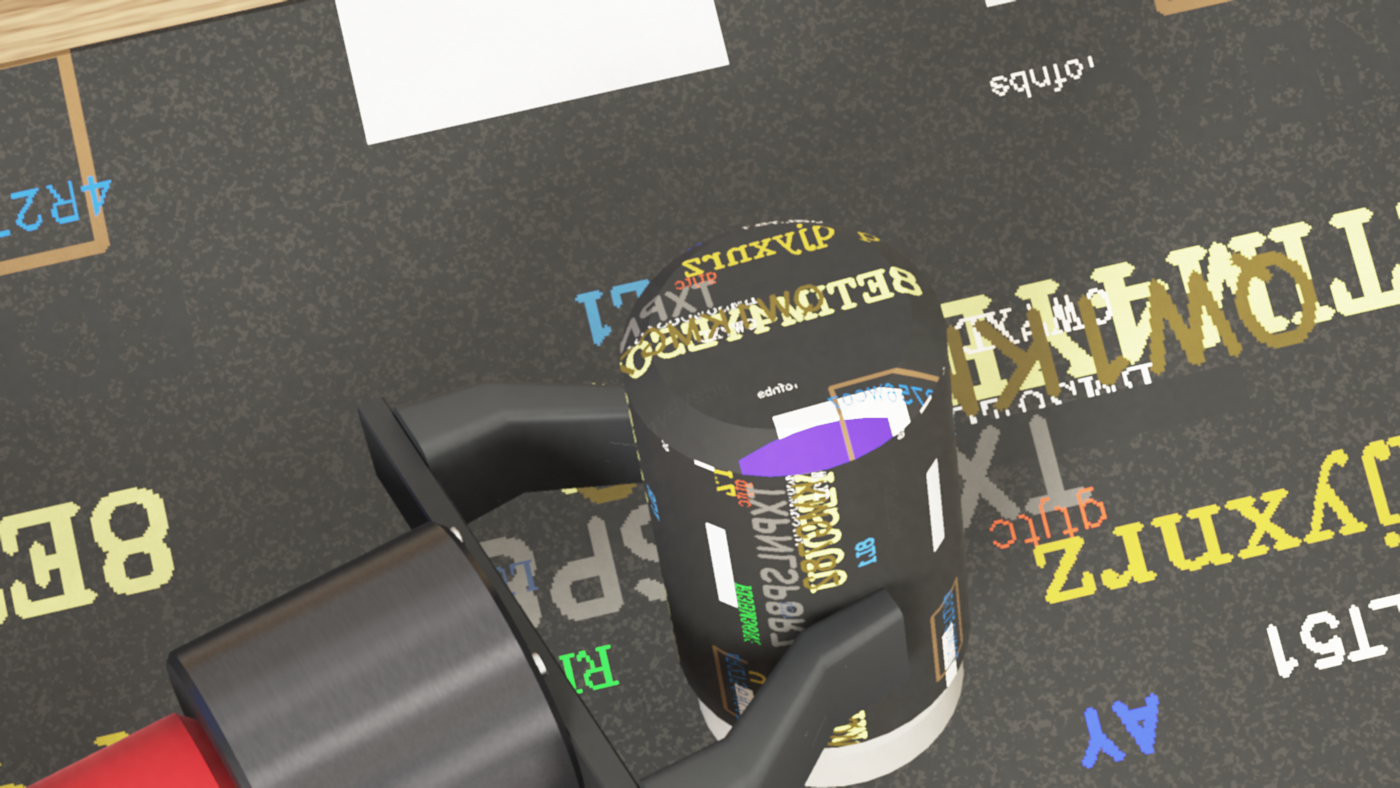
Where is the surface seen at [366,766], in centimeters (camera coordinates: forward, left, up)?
(65.2, 6.0, -6.7)

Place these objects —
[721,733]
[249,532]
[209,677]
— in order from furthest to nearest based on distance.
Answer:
[249,532] → [721,733] → [209,677]

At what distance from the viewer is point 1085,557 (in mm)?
813

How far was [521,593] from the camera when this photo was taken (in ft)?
2.658

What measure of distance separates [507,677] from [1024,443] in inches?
7.79

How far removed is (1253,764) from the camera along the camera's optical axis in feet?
2.634

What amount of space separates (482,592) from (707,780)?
0.177 ft

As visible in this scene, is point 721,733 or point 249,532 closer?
point 721,733

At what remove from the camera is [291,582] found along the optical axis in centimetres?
81.0

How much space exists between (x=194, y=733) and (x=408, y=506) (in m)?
0.073

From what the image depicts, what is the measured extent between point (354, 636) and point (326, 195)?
0.638ft

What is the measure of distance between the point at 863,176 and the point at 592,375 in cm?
7.8

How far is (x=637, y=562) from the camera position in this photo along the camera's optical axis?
812 millimetres

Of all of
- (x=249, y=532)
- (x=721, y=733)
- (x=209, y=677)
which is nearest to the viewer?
(x=209, y=677)

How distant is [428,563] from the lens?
0.669 meters

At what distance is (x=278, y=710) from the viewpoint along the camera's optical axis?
25.67 inches

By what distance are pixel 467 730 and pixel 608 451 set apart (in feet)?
0.274

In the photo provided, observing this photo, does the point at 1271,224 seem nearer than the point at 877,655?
No

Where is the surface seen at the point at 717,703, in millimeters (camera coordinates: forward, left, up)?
(719, -3, -61)

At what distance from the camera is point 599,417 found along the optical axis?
71.1 cm

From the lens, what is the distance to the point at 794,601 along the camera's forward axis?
677mm

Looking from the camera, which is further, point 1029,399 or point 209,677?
point 1029,399

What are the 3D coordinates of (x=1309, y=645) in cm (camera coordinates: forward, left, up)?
(80.9, -13.6, -5.6)
